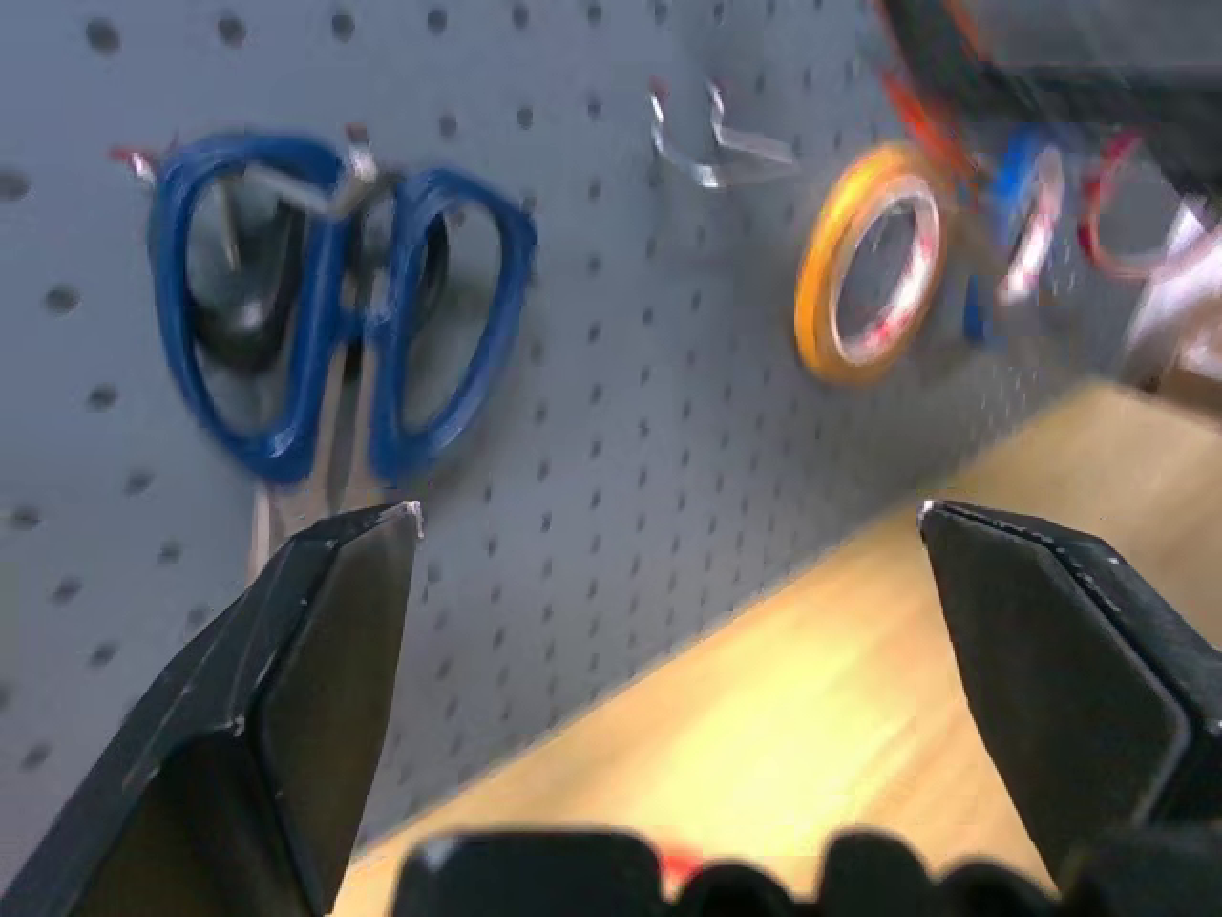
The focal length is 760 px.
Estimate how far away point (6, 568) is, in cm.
18.9
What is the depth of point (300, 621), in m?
0.069
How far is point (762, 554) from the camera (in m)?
0.409
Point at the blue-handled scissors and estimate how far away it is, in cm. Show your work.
Location: (281, 453)
Edges: (287, 486), (345, 215)
Apparent span = sqrt((345 - 287)^2 + (486 - 215)^2) = 277 px
Actual span ≈ 6.8 cm
Distance from the camera = focal length * actual span / apparent span = 760 * 6.8 / 277 = 18.7 cm
